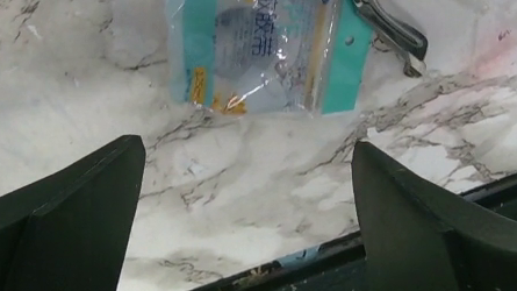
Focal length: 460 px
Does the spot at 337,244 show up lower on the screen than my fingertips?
Yes.

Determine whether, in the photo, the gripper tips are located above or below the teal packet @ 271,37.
The gripper tips appear below the teal packet @ 271,37 in the photo.

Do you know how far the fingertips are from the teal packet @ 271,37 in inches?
I'd put it at 2.2 inches.

